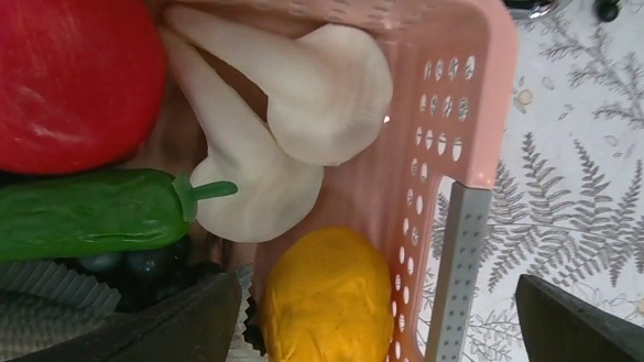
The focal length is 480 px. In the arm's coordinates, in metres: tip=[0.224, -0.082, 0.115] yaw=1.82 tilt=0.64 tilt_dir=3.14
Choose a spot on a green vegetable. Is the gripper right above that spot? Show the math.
Green vegetable: pixel (113, 210)
Going straight down, the gripper lands at: (343, 211)
Gap right in the picture: about -0.090 m
Gap up in the picture: about 0.016 m
Picture right, in the arm's axes = (cos(yaw), sin(yaw)) = (cos(1.82), sin(1.82)) = (-0.247, 0.969)
Picture up, in the arm's axes = (-sin(yaw), cos(yaw)) = (-0.969, -0.247)
Move = gap right * picture right + gap up * picture up = -0.090 * (-0.247, 0.969) + 0.016 * (-0.969, -0.247) = (0.007, -0.091) m
Goal = tip + move = (0.224, -0.082) + (0.007, -0.091) = (0.231, -0.173) m
Length of the move = sqrt(0.007^2 + (-0.091)^2) = 0.091 m
Lined up (within 0.02 m)? 0.091 >= 0.02, so no
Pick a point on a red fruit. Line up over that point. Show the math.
Red fruit: pixel (42, 64)
Going straight down, the gripper lands at: (343, 211)
Gap right in the picture: about -0.102 m
Gap up in the picture: about 0.067 m
Picture right, in the arm's axes = (cos(yaw), sin(yaw)) = (cos(1.82), sin(1.82)) = (-0.247, 0.969)
Picture up, in the arm's axes = (-sin(yaw), cos(yaw)) = (-0.969, -0.247)
Move = gap right * picture right + gap up * picture up = -0.102 * (-0.247, 0.969) + 0.067 * (-0.969, -0.247) = (-0.040, -0.115) m
Goal = tip + move = (0.224, -0.082) + (-0.040, -0.115) = (0.184, -0.197) m
Length of the move = sqrt((-0.040)^2 + (-0.115)^2) = 0.122 m
Lined up before moving (within 0.02 m)? 0.122 >= 0.02, so no
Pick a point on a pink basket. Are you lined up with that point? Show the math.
Pink basket: pixel (440, 25)
Going straight down, the gripper lands at: (343, 211)
Gap right in the picture: about 0.032 m
Gap up in the picture: about 0.083 m
Picture right, in the arm's axes = (cos(yaw), sin(yaw)) = (cos(1.82), sin(1.82)) = (-0.247, 0.969)
Picture up, in the arm's axes = (-sin(yaw), cos(yaw)) = (-0.969, -0.247)
Move = gap right * picture right + gap up * picture up = 0.032 * (-0.247, 0.969) + 0.083 * (-0.969, -0.247) = (-0.088, 0.011) m
Goal = tip + move = (0.224, -0.082) + (-0.088, 0.011) = (0.136, -0.071) m
Length of the move = sqrt((-0.088)^2 + 0.011^2) = 0.089 m
Lined up (within 0.02 m)? 0.089 >= 0.02, so no
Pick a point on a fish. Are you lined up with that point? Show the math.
Fish: pixel (2, 309)
Going straight down, the gripper lands at: (343, 211)
Gap right in the picture: about -0.146 m
Gap up in the picture: about -0.029 m
Picture right, in the arm's axes = (cos(yaw), sin(yaw)) = (cos(1.82), sin(1.82)) = (-0.247, 0.969)
Picture up, in the arm's axes = (-sin(yaw), cos(yaw)) = (-0.969, -0.247)
Move = gap right * picture right + gap up * picture up = -0.146 * (-0.247, 0.969) + (-0.029) * (-0.969, -0.247) = (0.064, -0.134) m
Goal = tip + move = (0.224, -0.082) + (0.064, -0.134) = (0.288, -0.216) m
Length of the move = sqrt(0.064^2 + (-0.134)^2) = 0.148 m
Lined up (within 0.02 m)? 0.148 >= 0.02, so no
